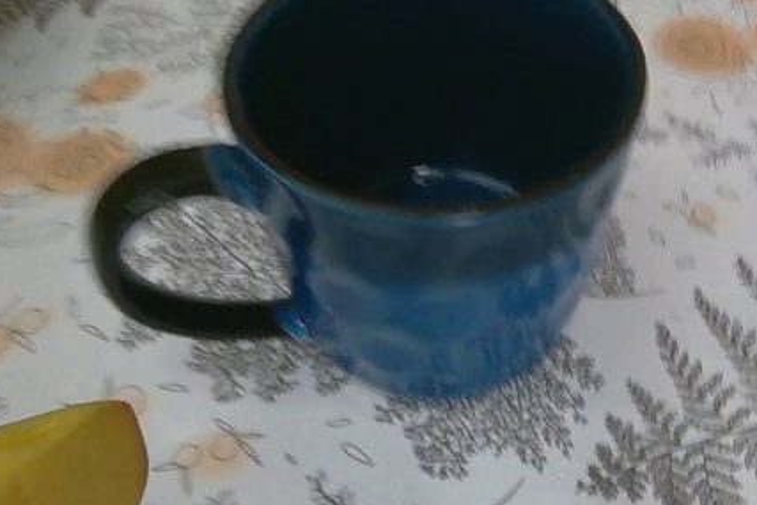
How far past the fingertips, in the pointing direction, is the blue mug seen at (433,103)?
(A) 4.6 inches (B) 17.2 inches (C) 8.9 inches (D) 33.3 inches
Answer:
(A) 4.6 inches
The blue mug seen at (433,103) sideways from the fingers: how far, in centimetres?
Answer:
left 1.4 centimetres
